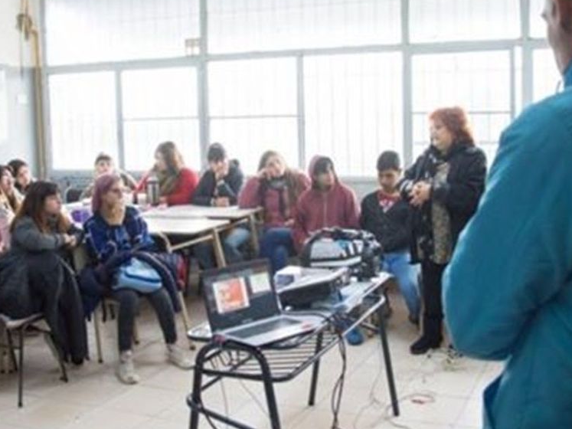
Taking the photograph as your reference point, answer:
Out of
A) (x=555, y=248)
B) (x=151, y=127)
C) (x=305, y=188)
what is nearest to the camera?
(x=555, y=248)

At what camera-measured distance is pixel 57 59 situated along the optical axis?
8.04 m

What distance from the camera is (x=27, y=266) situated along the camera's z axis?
399 cm

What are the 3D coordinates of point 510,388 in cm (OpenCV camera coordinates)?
(32, 24, 104)

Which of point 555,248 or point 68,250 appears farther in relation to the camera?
point 68,250

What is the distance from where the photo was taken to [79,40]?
7.91 meters

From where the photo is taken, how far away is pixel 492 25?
6.02 m

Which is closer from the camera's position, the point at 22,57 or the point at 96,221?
the point at 96,221

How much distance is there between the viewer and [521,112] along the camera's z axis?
3.31 feet

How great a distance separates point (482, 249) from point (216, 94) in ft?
21.1

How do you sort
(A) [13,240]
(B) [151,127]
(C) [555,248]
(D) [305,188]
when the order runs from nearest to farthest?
(C) [555,248] < (A) [13,240] < (D) [305,188] < (B) [151,127]

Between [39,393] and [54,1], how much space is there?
5.22 m

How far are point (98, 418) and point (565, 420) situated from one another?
3.00m

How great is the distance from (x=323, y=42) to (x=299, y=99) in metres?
0.57

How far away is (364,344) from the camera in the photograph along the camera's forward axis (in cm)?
454

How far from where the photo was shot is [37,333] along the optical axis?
4778 millimetres

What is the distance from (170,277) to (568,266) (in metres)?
3.68

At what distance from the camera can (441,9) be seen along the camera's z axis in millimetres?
6182

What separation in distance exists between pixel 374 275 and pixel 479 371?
111 centimetres

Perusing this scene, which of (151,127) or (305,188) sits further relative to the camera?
(151,127)

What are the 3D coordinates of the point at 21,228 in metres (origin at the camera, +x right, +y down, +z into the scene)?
(-1.40, 0.07, 4.05)

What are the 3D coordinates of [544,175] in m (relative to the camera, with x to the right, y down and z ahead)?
(0.33, -0.05, 0.94)

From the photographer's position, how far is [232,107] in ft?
23.5
